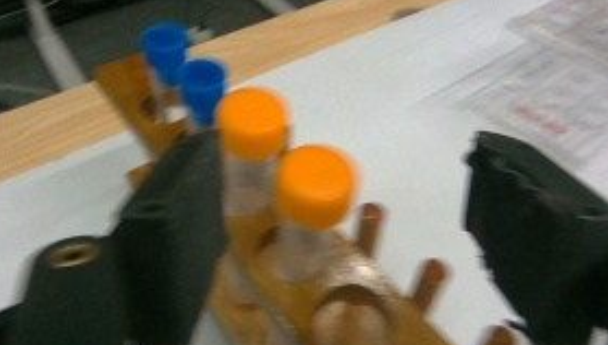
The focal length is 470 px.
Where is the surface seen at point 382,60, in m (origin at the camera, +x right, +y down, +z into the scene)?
(0.064, -0.092, 0.386)

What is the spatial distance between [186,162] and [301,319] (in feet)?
0.230

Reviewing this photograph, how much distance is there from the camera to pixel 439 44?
1.326ft

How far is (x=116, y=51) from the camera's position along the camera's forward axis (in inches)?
58.72

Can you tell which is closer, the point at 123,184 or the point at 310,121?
the point at 123,184

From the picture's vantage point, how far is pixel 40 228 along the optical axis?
0.859 ft

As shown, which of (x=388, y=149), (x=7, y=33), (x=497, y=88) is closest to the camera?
(x=388, y=149)

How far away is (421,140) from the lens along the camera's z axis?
1.045ft

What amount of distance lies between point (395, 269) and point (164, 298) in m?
0.189

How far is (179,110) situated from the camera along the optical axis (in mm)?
196

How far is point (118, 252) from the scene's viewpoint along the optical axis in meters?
0.071

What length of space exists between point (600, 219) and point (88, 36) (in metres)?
1.726

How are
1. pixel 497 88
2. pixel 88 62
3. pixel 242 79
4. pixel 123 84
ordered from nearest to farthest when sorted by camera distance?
1. pixel 123 84
2. pixel 497 88
3. pixel 242 79
4. pixel 88 62

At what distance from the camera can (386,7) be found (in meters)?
0.488

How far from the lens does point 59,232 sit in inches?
10.26

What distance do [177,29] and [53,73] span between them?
139.6 cm

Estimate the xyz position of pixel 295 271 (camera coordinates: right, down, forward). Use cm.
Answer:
(-0.3, 2.9, 14.2)

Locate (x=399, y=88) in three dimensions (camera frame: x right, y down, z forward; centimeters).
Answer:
(7.3, -6.4, 35.8)

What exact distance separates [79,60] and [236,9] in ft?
1.849

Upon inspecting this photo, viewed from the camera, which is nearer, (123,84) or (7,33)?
(123,84)

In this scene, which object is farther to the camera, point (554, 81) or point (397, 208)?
point (554, 81)

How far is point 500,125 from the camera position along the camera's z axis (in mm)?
332

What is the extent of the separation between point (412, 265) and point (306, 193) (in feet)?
0.496
